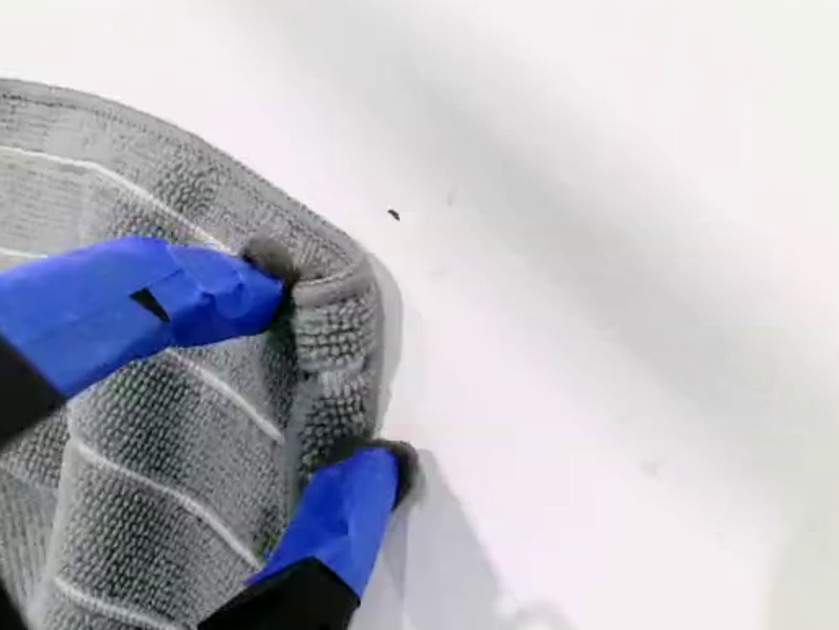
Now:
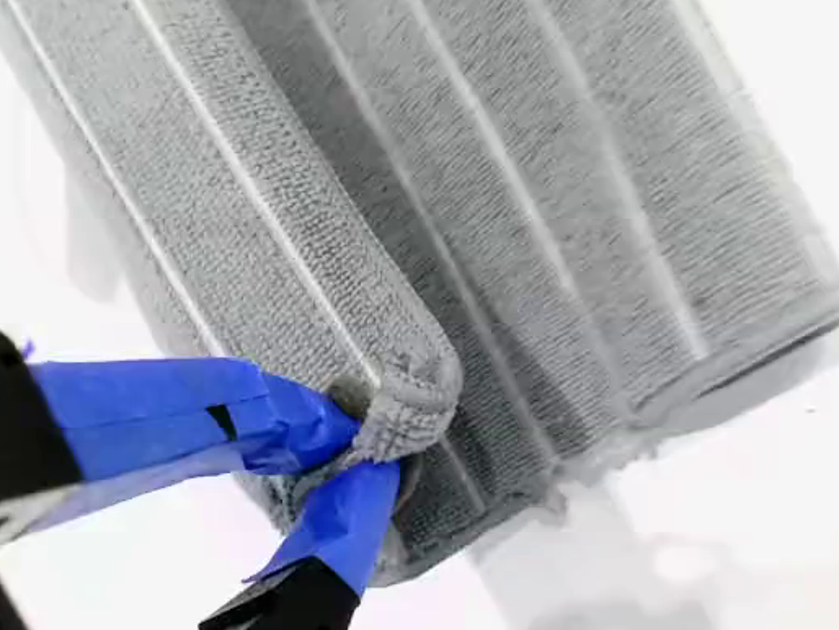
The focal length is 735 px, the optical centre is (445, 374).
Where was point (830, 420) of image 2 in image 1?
out of view
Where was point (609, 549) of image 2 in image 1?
out of view
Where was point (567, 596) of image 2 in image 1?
out of view
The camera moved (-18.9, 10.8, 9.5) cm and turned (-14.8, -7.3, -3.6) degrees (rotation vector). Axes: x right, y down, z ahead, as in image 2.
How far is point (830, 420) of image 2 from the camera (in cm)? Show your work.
Match in image 1: out of view, so can't triangulate
Depth by eye ≈ 16.2 cm
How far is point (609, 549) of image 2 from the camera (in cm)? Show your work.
Match in image 1: out of view, so can't triangulate
Depth by eye ≈ 19.1 cm
